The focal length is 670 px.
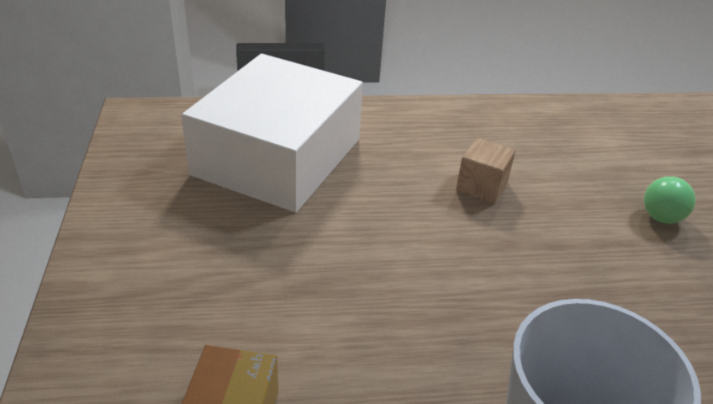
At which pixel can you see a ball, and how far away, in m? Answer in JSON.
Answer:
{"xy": [669, 199], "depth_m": 0.547}

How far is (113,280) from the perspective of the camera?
19.19 inches

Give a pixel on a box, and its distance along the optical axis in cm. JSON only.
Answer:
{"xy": [273, 130], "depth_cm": 53.6}

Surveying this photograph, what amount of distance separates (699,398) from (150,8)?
1.596m

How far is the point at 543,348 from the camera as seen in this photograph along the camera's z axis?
35.7 centimetres

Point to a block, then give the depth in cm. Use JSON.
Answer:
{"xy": [485, 170], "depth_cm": 56.5}

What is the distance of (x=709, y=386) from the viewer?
1.452ft

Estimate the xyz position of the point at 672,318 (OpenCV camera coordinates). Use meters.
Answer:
(0.231, 0.085, 0.488)

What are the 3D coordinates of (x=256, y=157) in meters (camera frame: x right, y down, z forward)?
(-0.080, -0.036, 0.539)

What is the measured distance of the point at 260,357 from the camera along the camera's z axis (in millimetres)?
396

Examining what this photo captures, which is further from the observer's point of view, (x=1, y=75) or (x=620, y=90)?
(x=620, y=90)

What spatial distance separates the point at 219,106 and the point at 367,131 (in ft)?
0.524

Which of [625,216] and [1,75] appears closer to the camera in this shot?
[625,216]

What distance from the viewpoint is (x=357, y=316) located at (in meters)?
0.474

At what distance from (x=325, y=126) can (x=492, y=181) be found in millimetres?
149

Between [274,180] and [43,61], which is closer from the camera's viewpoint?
[274,180]

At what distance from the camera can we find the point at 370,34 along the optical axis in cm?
247.2

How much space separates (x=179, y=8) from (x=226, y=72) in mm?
794

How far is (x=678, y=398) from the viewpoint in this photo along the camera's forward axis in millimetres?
318

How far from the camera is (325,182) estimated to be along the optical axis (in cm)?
59.2
